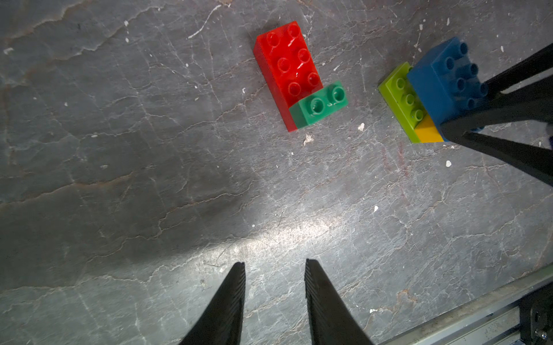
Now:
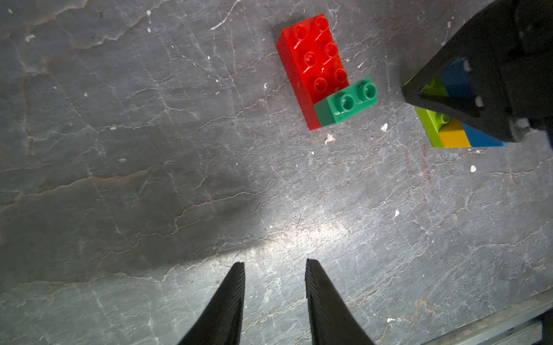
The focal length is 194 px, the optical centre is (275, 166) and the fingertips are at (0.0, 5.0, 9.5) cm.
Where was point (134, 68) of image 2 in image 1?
[113, 77]
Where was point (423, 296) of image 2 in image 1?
[404, 287]
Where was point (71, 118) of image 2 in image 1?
[52, 127]
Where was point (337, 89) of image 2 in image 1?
[310, 93]
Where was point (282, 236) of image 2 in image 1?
[264, 234]
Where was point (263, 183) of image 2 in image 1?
[244, 184]
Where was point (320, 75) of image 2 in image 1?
[294, 80]
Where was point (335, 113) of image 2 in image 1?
[307, 116]
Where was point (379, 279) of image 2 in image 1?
[360, 272]
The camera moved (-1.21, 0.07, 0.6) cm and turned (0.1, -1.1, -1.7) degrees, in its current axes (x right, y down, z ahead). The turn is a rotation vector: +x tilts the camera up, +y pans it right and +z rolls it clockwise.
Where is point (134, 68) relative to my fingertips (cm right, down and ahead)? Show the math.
Match in image 1: (113, 77)
Lens distortion: small
Corrected for the turn = (113, 77) rotated by (-0.1, 1.1, 1.7) degrees = (122, 74)
Shift in x = 122 - 134 = -12 px
Pixels from centre = 122 - 275 = -153 px
Depth = (focal length * move right - pixels from centre * move ahead) / shift = (194 * (-1.21) - (-153) * 0.6) / (-12) = (-234.74 - (-91.8)) / (-12) = -142.94 / (-12) = 11.9 cm
Right of the camera ≈ -8.7 cm
Down from the camera ≈ -5.6 cm
From the fingertips = (right, down, depth) - fingertips = (-8.7, -5.6, 11.9) - (0.0, 5.0, 9.5) = (-8.7, -10.6, 2.4) cm
Would the fingertips close on that exact spot? no
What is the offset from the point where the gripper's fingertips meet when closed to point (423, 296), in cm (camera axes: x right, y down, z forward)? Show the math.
Match in image 1: (404, 287)
Lens distortion: small
Corrected for the turn = (404, 287) rotated by (-0.1, 1.1, 1.7) degrees = (406, 293)
Shift in x = 406 - 423 = -17 px
Pixels from centre = 406 - 275 = 131 px
Depth = (focal length * move right - pixels from centre * move ahead) / shift = (194 * (-1.21) - 131 * 0.6) / (-17) = (-234.74 - 78.6) / (-17) = -313.34 / (-17) = 18.4 cm
Right of the camera ≈ 14.1 cm
Down from the camera ≈ 11.6 cm
From the fingertips = (right, down, depth) - fingertips = (14.1, 11.6, 18.4) - (0.0, 5.0, 9.5) = (14.1, 6.6, 8.9) cm
Would the fingertips close on that exact spot? no
